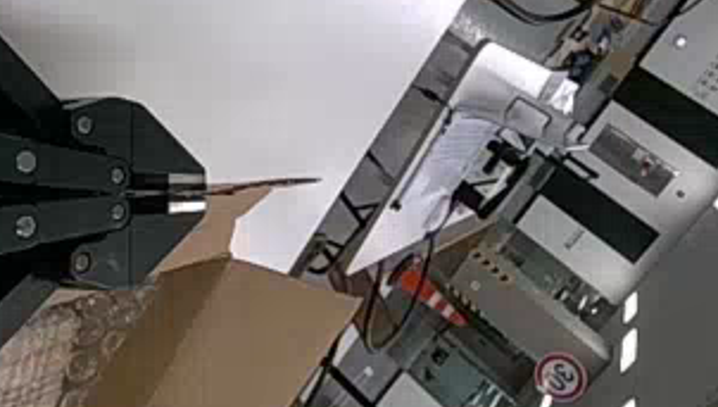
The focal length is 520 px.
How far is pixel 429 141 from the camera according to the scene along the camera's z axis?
1.027 m

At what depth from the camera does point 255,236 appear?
48.7 centimetres

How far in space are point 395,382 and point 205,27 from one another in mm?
11192

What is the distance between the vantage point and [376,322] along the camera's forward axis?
211.4 centimetres

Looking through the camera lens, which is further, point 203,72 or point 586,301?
point 586,301

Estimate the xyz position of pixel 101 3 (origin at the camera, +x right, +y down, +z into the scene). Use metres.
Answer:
(-0.118, -0.092, 0.247)

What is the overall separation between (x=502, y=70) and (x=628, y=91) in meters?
9.141

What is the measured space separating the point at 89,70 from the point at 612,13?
5.094 metres

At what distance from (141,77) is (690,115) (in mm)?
10087

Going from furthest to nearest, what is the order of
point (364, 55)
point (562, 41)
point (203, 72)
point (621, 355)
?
point (621, 355)
point (562, 41)
point (364, 55)
point (203, 72)

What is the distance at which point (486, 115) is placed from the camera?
1.069 metres

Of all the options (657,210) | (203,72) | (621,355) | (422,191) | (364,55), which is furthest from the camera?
(657,210)

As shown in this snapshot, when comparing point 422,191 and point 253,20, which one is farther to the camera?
point 422,191

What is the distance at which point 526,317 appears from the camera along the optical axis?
7755mm

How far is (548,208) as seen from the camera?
9.714 metres

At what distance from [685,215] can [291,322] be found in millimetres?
10010

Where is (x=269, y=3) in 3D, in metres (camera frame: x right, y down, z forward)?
(-0.054, -0.123, 0.319)

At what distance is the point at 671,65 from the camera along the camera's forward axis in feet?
27.646

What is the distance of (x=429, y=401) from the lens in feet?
34.491

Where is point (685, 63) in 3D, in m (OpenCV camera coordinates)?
(5.671, -2.440, 8.304)

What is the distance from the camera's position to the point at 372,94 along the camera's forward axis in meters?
0.482

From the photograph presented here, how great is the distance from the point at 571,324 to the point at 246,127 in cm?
827.7

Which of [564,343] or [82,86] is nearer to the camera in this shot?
[82,86]
